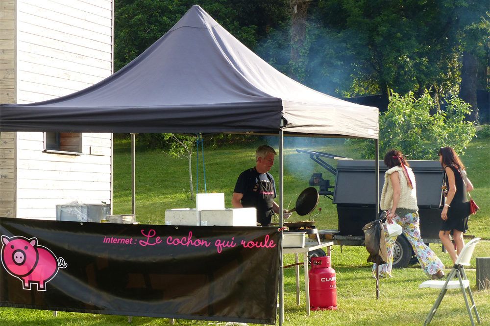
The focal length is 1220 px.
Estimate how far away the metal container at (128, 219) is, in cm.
1293.0
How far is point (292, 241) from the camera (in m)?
12.12
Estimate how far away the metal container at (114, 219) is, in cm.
1281.2
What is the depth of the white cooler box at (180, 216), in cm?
1152.3
